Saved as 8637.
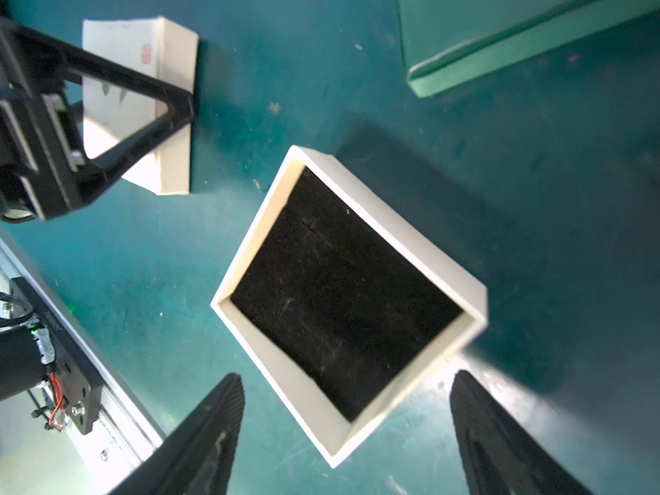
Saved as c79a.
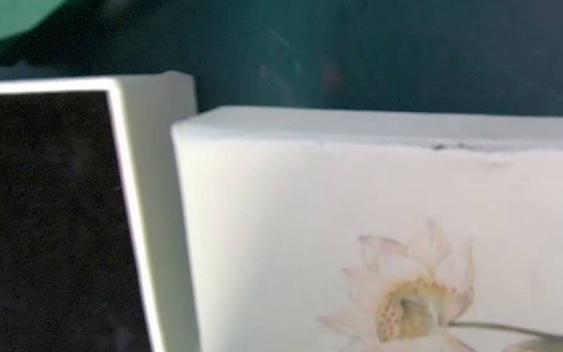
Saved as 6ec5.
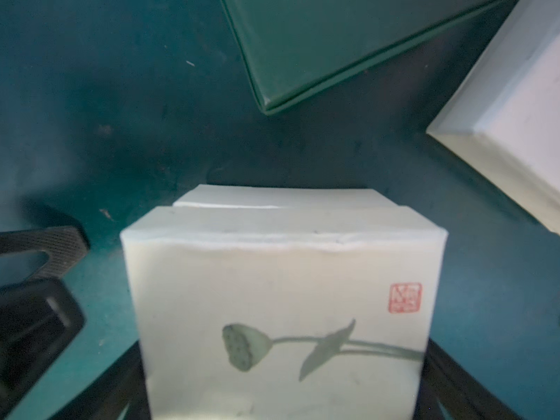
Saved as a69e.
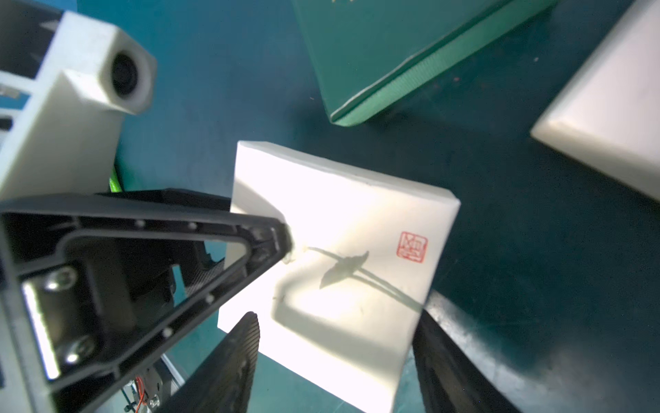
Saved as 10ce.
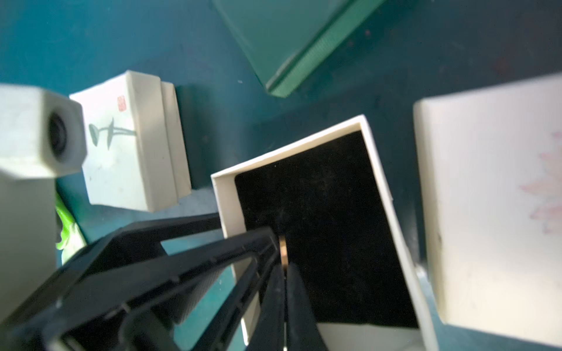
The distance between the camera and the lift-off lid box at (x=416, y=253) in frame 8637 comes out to 9.6 cm.
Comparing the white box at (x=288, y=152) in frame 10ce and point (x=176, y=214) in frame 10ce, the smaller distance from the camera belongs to the white box at (x=288, y=152) in frame 10ce.
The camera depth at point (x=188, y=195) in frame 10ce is 17.0 cm.
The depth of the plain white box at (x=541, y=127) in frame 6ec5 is 7.8 cm.
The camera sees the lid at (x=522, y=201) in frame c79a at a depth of 6.3 cm.
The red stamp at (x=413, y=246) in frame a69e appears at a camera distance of 7.9 cm.
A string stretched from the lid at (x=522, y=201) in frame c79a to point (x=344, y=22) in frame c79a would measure 7.4 cm.
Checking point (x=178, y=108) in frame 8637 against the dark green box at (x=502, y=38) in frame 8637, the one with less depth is the dark green box at (x=502, y=38) in frame 8637.
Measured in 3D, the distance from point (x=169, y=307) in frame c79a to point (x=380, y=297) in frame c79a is 5.5 cm.
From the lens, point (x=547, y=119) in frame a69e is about 6.1 cm away.
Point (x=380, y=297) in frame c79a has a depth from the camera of 7.3 cm.
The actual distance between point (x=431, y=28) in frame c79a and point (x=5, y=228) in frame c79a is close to 12.2 cm.
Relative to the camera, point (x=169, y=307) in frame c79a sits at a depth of 10.7 cm.
